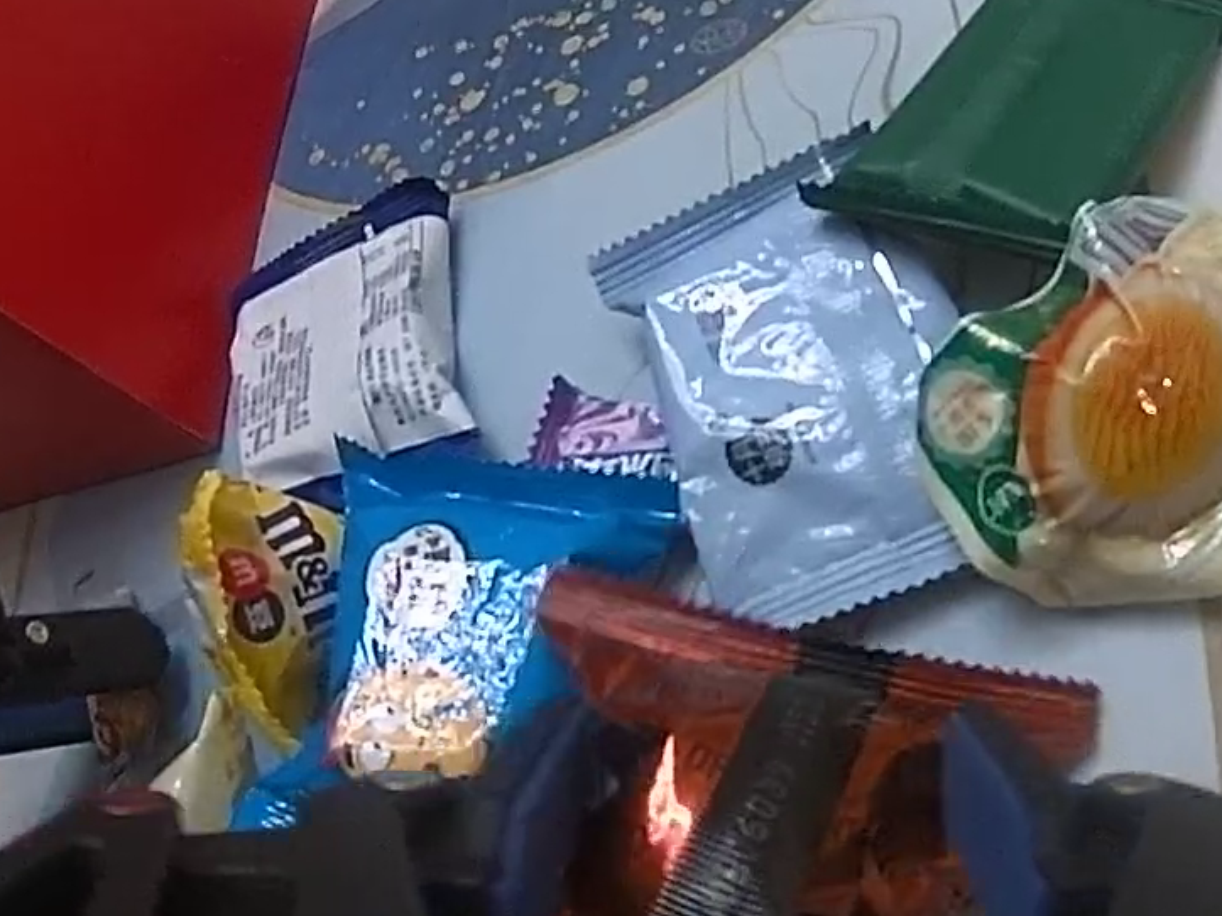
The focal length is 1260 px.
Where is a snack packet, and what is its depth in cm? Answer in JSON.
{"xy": [1101, 447], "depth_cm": 17.2}
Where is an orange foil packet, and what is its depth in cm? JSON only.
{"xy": [763, 905], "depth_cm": 12.2}
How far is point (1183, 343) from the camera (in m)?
0.172
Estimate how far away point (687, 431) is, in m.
0.211
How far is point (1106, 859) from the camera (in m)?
0.092
